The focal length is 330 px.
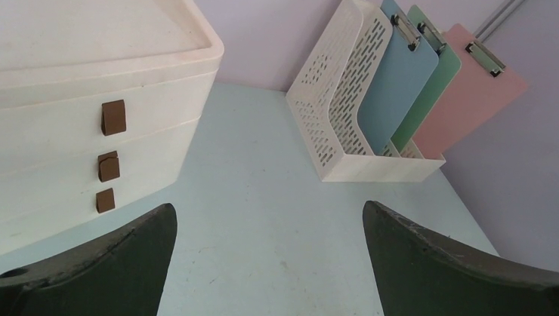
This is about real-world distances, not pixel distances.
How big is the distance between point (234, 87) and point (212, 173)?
25.9 cm

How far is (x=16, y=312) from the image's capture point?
5.5 cm

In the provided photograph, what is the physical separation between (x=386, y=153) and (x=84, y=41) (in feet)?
2.055

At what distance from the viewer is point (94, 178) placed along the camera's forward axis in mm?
356

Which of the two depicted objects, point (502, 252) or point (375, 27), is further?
point (502, 252)

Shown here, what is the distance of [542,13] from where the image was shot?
78.9 cm

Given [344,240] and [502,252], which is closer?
[344,240]

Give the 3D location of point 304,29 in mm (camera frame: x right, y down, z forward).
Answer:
(53, -273, 700)

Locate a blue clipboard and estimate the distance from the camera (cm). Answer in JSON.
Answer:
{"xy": [396, 84], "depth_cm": 63.1}

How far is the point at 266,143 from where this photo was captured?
67.7 centimetres

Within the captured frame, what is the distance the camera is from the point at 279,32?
68.3cm

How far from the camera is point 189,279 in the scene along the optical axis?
437 mm

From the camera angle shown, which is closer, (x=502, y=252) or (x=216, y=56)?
(x=216, y=56)

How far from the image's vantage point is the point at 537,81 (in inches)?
31.05

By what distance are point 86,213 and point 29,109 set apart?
7.94 inches

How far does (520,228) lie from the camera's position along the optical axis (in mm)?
805

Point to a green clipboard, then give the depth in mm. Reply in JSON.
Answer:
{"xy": [429, 84], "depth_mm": 618}

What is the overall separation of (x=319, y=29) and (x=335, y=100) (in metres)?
0.160

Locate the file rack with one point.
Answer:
(335, 99)

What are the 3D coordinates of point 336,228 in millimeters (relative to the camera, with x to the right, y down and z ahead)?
(108, 134, 616)
